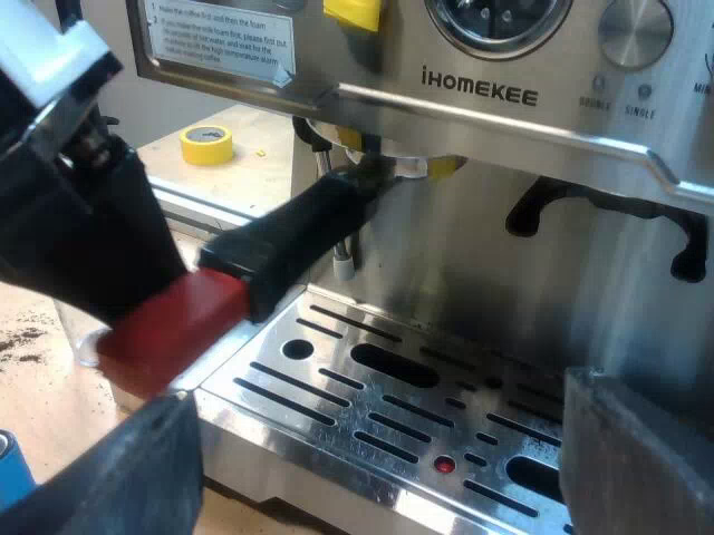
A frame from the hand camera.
Tell me how far it is between the wooden table at (263,124) and the yellow tape roll at (205,143). Reply in plain English.
Estimated: 126 mm.
Between point (296,504) and point (588,173), how far is it? Reply in plain English.
~232 mm
The yellow tape roll at (205,143) closer than point (681,395)? True or false?
False.
What distance is point (402,31) from the camera at? Reply in plain English.
About 228 mm from the camera.
How long would a straight line from point (402,31) to point (681,395) be? Reply in plain English.
It's about 249 mm.
